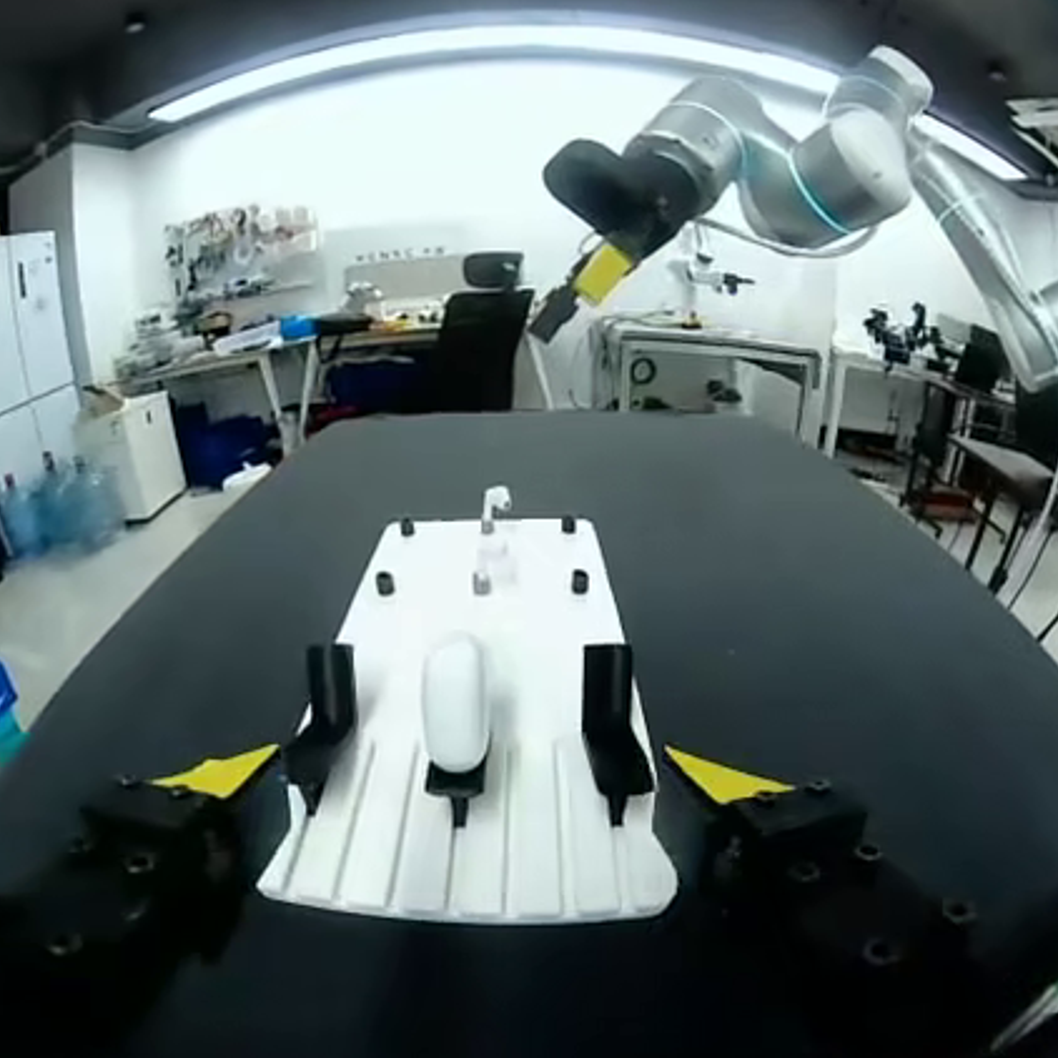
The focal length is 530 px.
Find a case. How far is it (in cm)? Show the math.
Position in the image: (457, 695)
Edges: (456, 638), (456, 773)
Apparent span = 773 - 638 = 135 px
Real span ≈ 4.9 cm
Depth = focal length · real span / apparent span = 530 · 4.9 / 135 = 19.2 cm
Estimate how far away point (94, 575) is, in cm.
196.9
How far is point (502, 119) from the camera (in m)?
2.274
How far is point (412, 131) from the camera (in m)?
2.345
